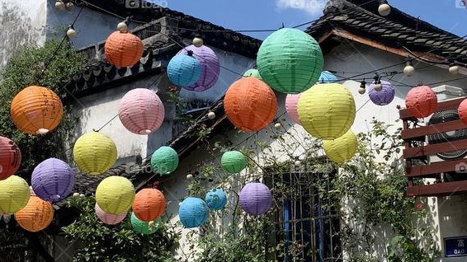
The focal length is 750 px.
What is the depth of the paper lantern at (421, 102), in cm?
666.4
